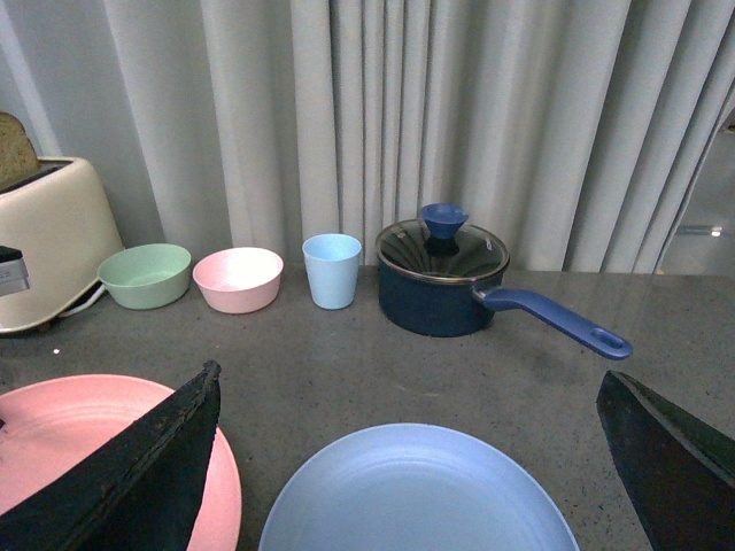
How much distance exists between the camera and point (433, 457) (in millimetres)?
391

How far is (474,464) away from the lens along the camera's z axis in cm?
38.1

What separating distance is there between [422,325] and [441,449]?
0.610 feet

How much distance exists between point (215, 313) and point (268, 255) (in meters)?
0.114

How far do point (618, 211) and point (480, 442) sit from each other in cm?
45.1

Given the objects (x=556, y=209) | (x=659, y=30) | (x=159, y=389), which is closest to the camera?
(x=159, y=389)

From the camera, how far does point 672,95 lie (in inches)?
22.45

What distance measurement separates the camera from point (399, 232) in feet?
1.981

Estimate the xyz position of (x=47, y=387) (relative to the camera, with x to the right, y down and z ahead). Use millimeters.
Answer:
(-294, 98, 416)

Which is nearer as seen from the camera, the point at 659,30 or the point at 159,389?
the point at 159,389

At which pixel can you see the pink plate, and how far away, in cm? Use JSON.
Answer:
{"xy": [80, 441], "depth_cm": 39.6}

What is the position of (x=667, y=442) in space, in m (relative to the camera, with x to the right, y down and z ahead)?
(0.052, 0.028, 0.079)

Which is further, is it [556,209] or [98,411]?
[556,209]

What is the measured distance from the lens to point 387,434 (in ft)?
1.294

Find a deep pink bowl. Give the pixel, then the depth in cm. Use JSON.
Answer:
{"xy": [239, 279], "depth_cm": 65.1}

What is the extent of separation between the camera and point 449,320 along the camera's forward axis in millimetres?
542

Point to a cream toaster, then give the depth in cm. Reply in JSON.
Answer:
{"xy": [46, 241], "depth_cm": 54.5}

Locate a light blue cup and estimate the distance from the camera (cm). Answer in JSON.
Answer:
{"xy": [333, 270], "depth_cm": 57.0}

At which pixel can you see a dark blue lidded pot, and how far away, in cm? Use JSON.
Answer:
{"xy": [441, 277], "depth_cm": 51.2}

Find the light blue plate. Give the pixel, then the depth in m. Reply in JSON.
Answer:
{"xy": [420, 493], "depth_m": 0.369}

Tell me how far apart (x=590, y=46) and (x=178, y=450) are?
636 millimetres

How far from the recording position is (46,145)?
24.48 inches

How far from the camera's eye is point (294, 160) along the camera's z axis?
25.52 inches
